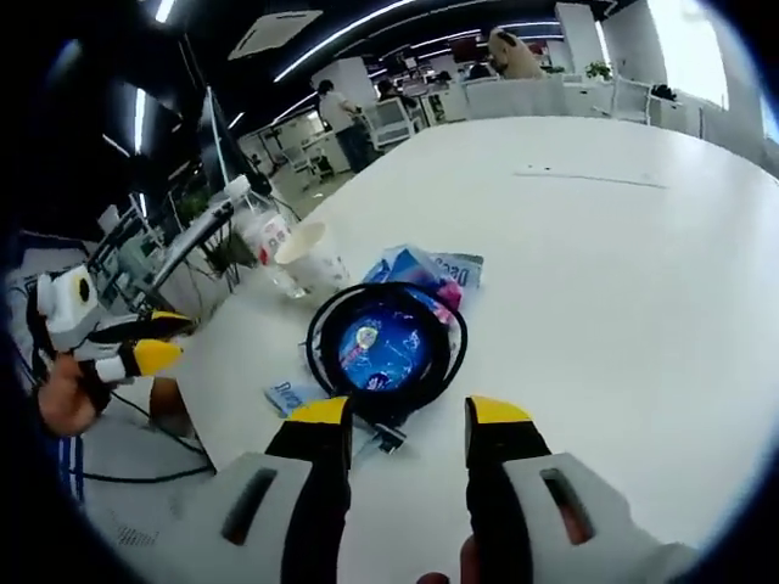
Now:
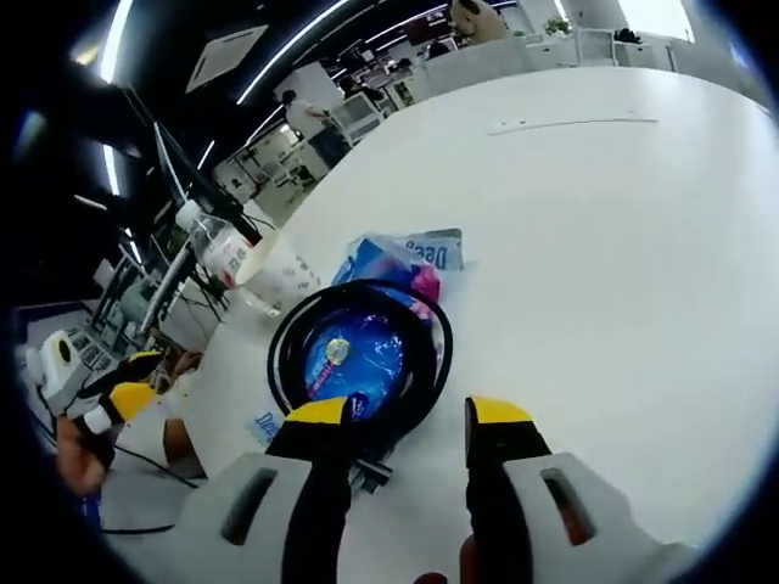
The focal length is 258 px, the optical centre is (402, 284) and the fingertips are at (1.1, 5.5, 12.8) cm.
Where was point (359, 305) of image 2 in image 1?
[390, 303]
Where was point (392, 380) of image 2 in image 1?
[412, 365]
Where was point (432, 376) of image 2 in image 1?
[445, 368]
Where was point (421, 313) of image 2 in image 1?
[442, 317]
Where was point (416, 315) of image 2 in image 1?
[438, 319]
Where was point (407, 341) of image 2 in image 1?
[427, 337]
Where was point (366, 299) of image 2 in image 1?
[398, 299]
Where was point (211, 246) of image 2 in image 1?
[253, 223]
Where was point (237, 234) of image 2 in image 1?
[279, 216]
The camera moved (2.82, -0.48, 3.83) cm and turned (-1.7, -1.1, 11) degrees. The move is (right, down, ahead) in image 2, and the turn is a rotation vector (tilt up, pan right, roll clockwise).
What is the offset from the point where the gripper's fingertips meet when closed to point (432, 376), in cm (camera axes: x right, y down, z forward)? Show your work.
Match in image 1: (445, 368)
Lens distortion: too large to triangulate
Depth: about 13.0 cm
Right of the camera: about 1.6 cm
Down from the camera: about 4.9 cm
Offset = (right, down, depth) - fingertips = (1.6, 4.9, 13.0) - (1.1, 5.5, 12.8) = (0.5, -0.6, 0.2) cm
If I closed now, would that point be between the fingertips? yes
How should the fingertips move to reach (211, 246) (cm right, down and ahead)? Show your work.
Match in image 1: (253, 223)
Lens distortion: too large to triangulate
Depth: about 21.6 cm
Right of the camera: about -20.3 cm
Down from the camera: about -4.1 cm
Offset = (right, down, depth) - fingertips = (-20.3, -4.1, 21.6) - (1.1, 5.5, 12.8) = (-21.4, -9.6, 8.8) cm
If I closed now, would that point be between the fingertips? no
